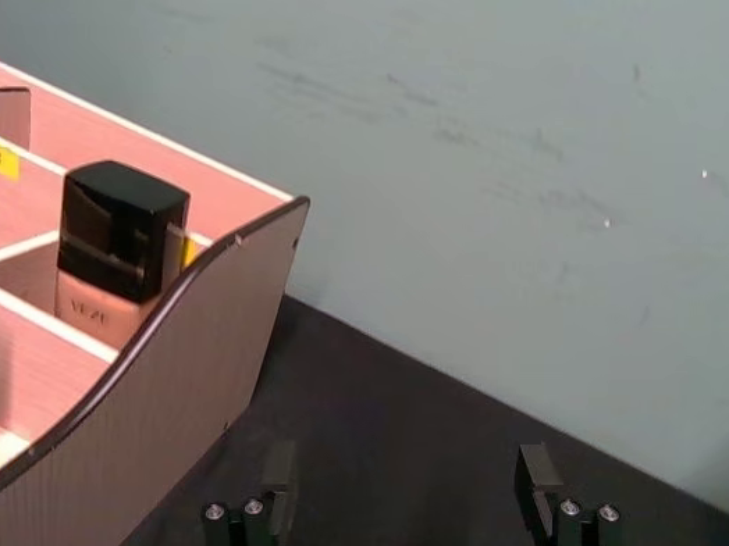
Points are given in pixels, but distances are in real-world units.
Q: what is distance between the spot at pixel x=130, y=520 and the spot at pixel x=569, y=514
Round it.
A: 19 cm
Q: Identify whichever of the spot at pixel x=130, y=520 and the spot at pixel x=452, y=310 lies farther from the camera.
A: the spot at pixel x=452, y=310
Q: Which of these is closer to the viewer: the spot at pixel x=196, y=128 or the spot at pixel x=362, y=429?
A: the spot at pixel x=362, y=429
